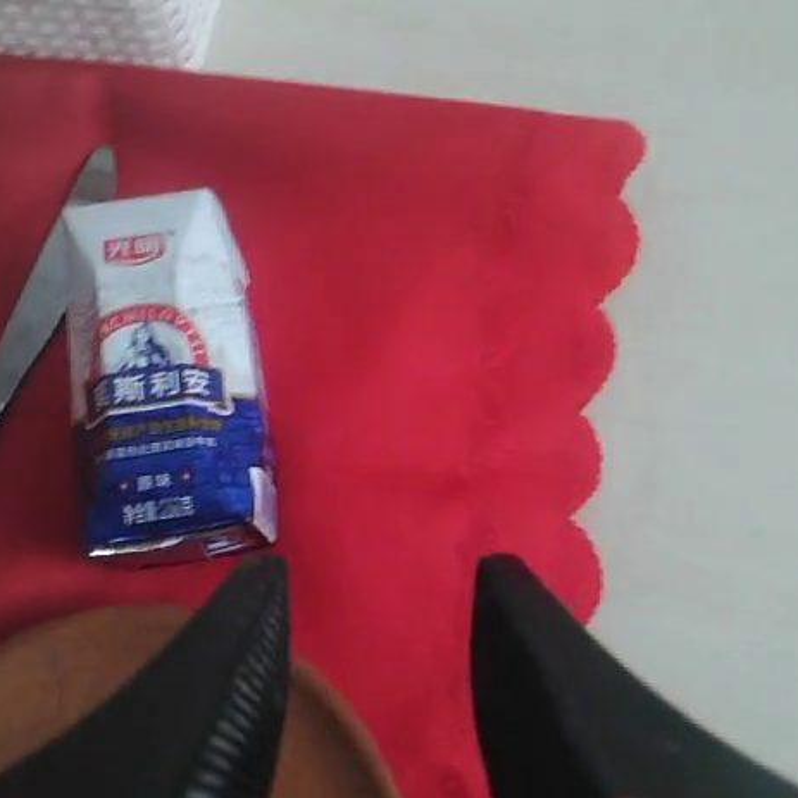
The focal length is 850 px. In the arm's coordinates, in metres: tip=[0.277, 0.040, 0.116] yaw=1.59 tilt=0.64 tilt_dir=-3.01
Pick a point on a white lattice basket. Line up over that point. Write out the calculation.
White lattice basket: at (161, 33)
Going straight down, the gripper lands at: (407, 619)
Offset right in the picture ≈ -0.085 m
Offset up in the picture ≈ 0.192 m
Picture right, in the arm's axes = (cos(yaw), sin(yaw)) = (cos(1.59), sin(1.59)) = (-0.019, 1.000)
Picture up, in the arm's axes = (-sin(yaw), cos(yaw)) = (-1.000, -0.019)
Move = offset right × picture right + offset up × picture up = -0.085 × (-0.019, 1.000) + 0.192 × (-1.000, -0.019) = (-0.190, -0.089) m
New position = tip + move = (0.277, 0.040) + (-0.190, -0.089) = (0.087, -0.049) m
Length of the move = √((-0.190)² + (-0.089)²) = 0.210 m
Lined up already (within 0.02 m)? 0.210 ≥ 0.02, so no
